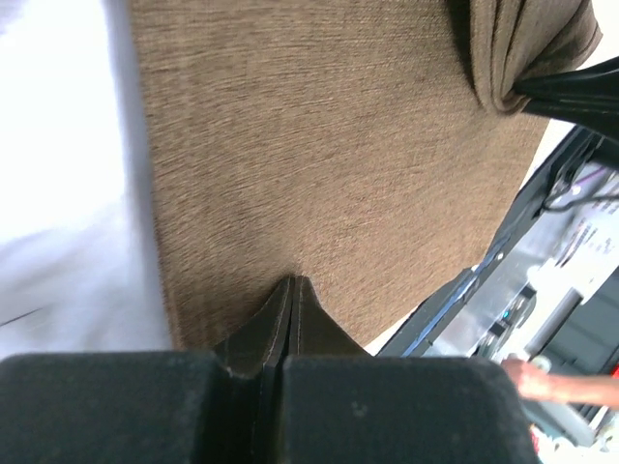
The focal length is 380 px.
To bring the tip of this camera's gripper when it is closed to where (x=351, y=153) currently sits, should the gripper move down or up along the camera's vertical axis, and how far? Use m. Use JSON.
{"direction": "up", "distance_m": 0.048}

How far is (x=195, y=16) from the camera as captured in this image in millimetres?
75

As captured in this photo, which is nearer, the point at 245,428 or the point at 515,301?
the point at 245,428

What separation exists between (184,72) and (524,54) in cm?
16.0

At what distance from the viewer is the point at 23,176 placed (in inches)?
2.72

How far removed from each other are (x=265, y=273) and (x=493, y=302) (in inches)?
22.92

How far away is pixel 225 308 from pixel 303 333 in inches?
1.81

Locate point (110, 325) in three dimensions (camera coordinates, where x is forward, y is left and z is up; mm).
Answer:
(102, 55, -24)

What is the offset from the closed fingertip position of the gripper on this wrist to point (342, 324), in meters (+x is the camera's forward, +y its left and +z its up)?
(0.045, -0.022, -0.026)

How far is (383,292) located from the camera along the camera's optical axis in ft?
0.695

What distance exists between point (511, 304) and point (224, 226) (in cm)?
88.1

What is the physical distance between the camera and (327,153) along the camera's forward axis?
122 mm

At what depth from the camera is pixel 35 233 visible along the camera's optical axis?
0.076 metres

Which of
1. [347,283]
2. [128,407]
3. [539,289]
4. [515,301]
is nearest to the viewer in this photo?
[128,407]

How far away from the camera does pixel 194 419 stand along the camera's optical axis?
0.120ft

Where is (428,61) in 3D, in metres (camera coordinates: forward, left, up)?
(0.135, -0.042, 0.063)

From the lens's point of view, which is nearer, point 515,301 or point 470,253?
point 470,253

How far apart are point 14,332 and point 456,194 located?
20.5 cm

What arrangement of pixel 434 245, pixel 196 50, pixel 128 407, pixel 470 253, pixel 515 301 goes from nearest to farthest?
1. pixel 128 407
2. pixel 196 50
3. pixel 434 245
4. pixel 470 253
5. pixel 515 301

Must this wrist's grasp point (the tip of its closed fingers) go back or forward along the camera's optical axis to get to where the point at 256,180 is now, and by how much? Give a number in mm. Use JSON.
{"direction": "back", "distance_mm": 42}

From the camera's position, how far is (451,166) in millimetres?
191

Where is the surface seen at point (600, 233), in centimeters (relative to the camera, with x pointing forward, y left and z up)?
(70.0, -53.8, 0.6)

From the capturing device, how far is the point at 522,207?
386mm

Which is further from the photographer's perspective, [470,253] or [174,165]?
[470,253]

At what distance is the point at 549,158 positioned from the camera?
36.0cm

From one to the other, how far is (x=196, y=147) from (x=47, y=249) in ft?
0.127

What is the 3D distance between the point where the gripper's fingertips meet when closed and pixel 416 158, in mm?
75
